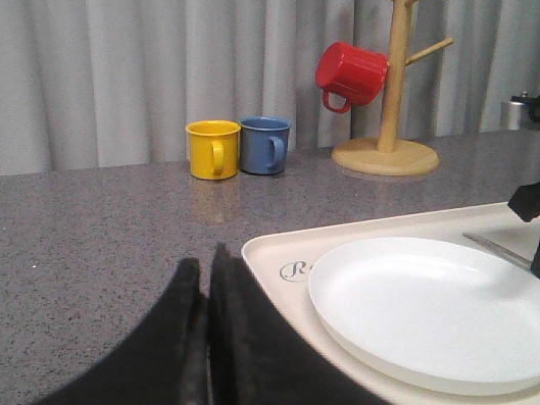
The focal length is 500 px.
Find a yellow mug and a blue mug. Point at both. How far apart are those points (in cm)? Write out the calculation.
Yellow mug: at (211, 138), depth ≈ 66.5 cm
Blue mug: at (264, 135), depth ≈ 68.5 cm
Gap in the image plane ≈ 7.3 cm
Depth gap = 68.5 - 66.5 = 2.0 cm
Distance = sqrt(gap in the image plane^2 + depth gap^2) = sqrt(7.3^2 + 2.0^2) = 7.6 cm
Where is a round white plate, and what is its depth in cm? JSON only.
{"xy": [439, 314], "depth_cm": 39.2}
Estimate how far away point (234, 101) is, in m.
0.79
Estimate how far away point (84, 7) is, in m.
0.69
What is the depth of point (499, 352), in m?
0.35
